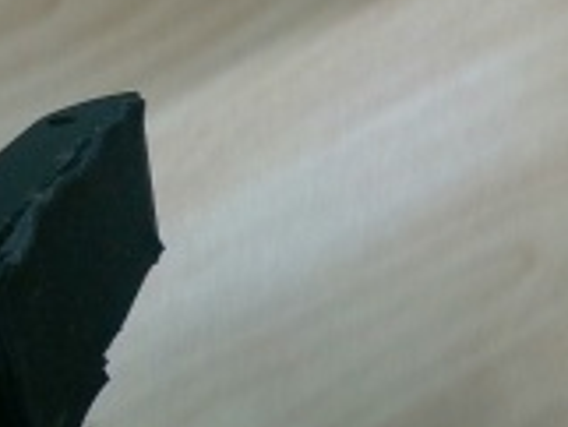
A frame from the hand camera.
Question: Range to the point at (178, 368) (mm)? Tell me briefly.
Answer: From the lens, the point at (178, 368) is about 158 mm away.

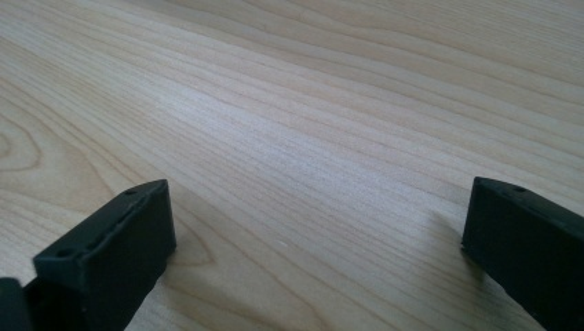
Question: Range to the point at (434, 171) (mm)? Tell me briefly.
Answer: From the lens, the point at (434, 171) is about 124 mm away.

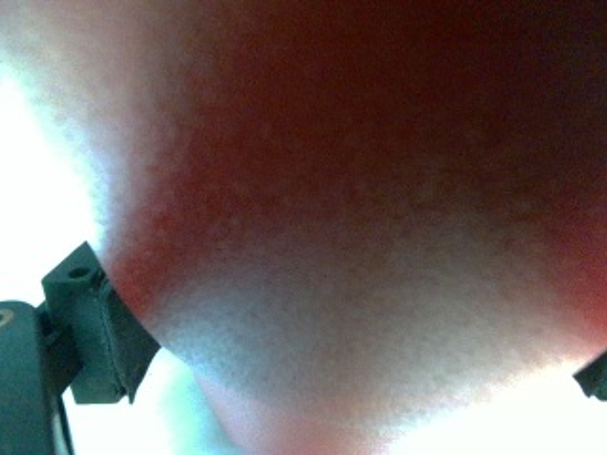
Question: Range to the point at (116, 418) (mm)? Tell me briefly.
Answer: From the lens, the point at (116, 418) is about 146 mm away.

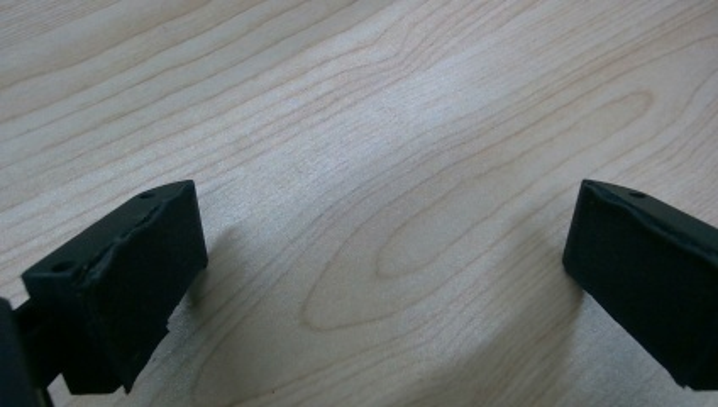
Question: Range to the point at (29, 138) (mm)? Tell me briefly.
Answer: From the lens, the point at (29, 138) is about 112 mm away.

